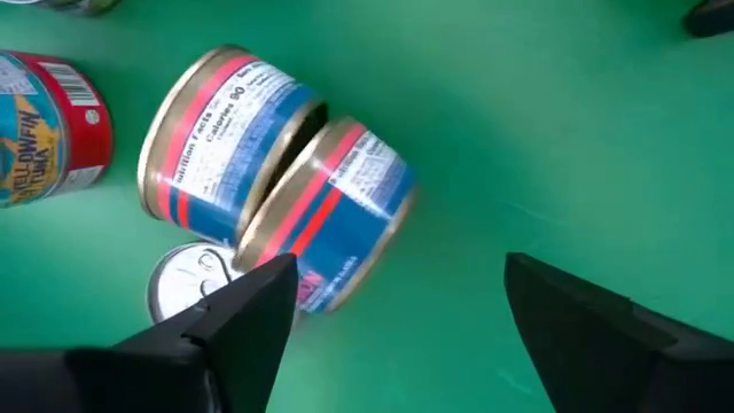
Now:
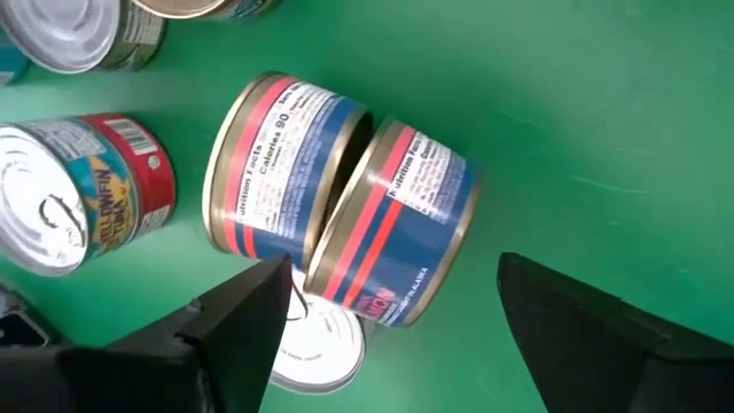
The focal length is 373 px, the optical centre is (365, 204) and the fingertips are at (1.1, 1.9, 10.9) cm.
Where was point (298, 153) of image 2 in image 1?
[248, 127]
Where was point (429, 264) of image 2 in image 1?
[358, 254]
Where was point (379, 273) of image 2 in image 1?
[309, 257]
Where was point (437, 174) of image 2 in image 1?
[379, 172]
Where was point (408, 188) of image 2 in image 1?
[350, 179]
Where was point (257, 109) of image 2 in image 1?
[213, 77]
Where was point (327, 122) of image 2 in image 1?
[282, 103]
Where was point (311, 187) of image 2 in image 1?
[255, 163]
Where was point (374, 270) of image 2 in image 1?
[305, 253]
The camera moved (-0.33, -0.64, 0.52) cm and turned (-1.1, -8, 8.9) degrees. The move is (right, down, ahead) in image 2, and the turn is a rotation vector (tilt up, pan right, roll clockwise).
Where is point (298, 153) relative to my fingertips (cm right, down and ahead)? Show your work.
Same point in image 1: (248, 127)
Lens distortion: small
With the camera's turn undone = (248, 127) rotated by (1.1, 8, -8.9) degrees = (292, 137)
Parallax in y = 137 - 153 = -16 px
Pixels from centre = 137 - 204 = -67 px
Depth = (focal length * move down - pixels from centre * move ahead) / parallax = (373 * (-0.64) - (-67) * 0.52) / (-16) = (-238.72 - (-34.84)) / (-16) = -203.88 / (-16) = 12.7 cm
Right of the camera = (x - centre x) * depth / focal length = (298 - 365) * 12.7 / 373 = -2.3 cm
Down from the camera = (y - centre y) * depth / focal length = (153 - 204) * 12.7 / 373 = -1.7 cm
From the fingertips = (right, down, depth) - fingertips = (-2.3, -1.7, 12.7) - (1.1, 1.9, 10.9) = (-3.4, -3.6, 1.8) cm
Between the fingers? no
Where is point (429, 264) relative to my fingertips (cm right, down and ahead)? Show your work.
Same point in image 1: (358, 254)
Lens distortion: small
With the camera's turn undone = (358, 254) rotated by (1.1, 8, -8.9) degrees = (417, 244)
Parallax in y = 244 - 264 = -20 px
Pixels from centre = 244 - 204 = 40 px
Depth = (focal length * move down - pixels from centre * move ahead) / parallax = (373 * (-0.64) - 40 * 0.52) / (-20) = (-238.72 - 20.8) / (-20) = -259.52 / (-20) = 13.0 cm
Right of the camera = (x - centre x) * depth / focal length = (429 - 365) * 13.0 / 373 = 2.2 cm
Down from the camera = (y - centre y) * depth / focal length = (264 - 204) * 13.0 / 373 = 2.1 cm
From the fingertips = (right, down, depth) - fingertips = (2.2, 2.1, 13.0) - (1.1, 1.9, 10.9) = (1.1, 0.2, 2.1) cm
Between the fingers? no
